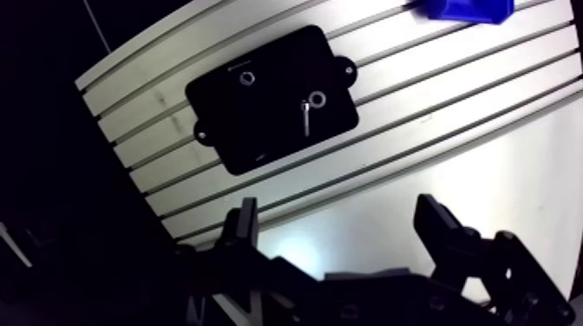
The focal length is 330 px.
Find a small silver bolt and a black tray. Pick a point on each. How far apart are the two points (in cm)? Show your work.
Small silver bolt: pixel (306, 119), depth ≈ 44.4 cm
Black tray: pixel (252, 130), depth ≈ 45.5 cm
Gap across the image ≈ 7.5 cm
Depth gap = 45.5 - 44.4 = 1.1 cm
Total distance = √(gap across the image² + depth gap²) = √(7.5² + 1.1²) = 7.6 cm
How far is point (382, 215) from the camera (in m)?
0.509
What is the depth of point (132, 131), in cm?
48.5
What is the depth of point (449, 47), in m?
0.400
